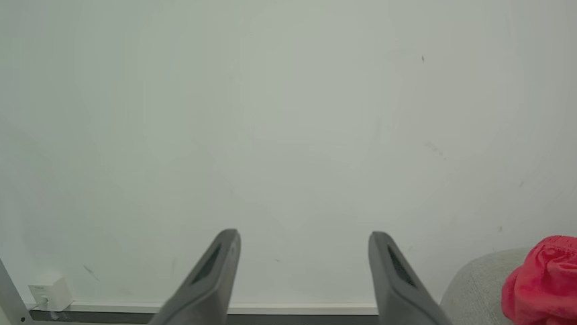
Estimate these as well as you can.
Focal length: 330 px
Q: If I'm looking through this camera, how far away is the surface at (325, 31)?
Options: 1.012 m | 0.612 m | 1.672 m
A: 0.612 m
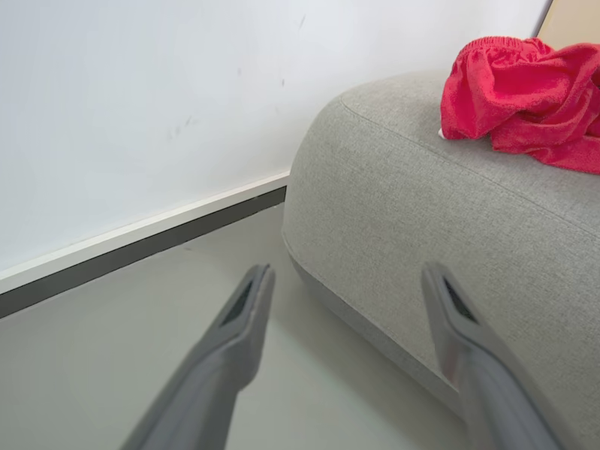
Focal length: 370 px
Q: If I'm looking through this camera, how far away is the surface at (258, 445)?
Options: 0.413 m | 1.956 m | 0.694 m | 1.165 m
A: 0.413 m
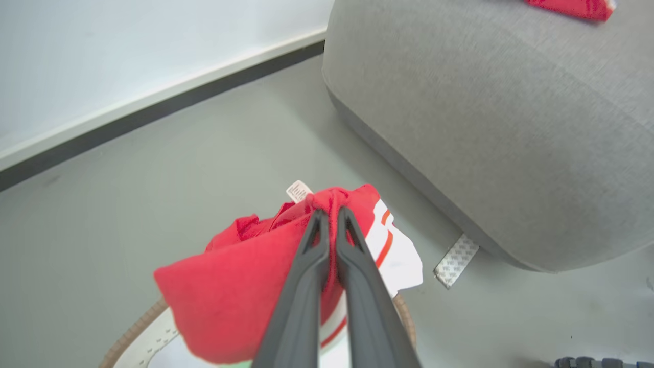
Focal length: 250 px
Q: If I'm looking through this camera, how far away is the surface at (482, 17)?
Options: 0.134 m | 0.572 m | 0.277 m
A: 0.277 m
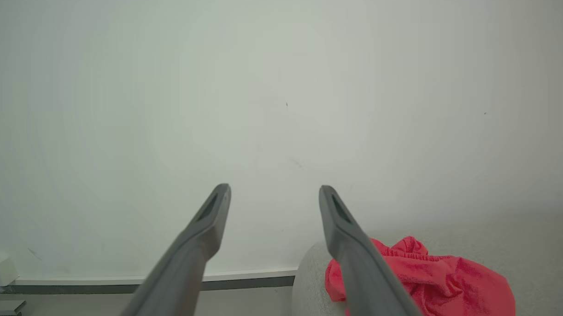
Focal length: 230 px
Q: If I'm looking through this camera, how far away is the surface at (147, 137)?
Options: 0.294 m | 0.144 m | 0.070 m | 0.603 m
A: 0.603 m
